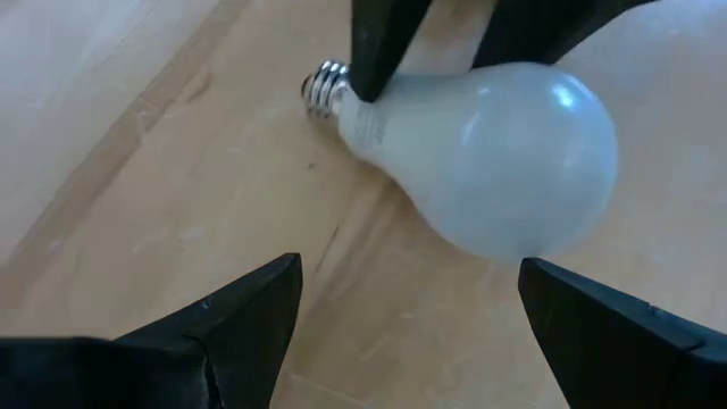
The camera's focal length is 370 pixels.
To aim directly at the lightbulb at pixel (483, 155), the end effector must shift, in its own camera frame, up.
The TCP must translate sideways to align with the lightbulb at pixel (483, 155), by 0.020 m right.
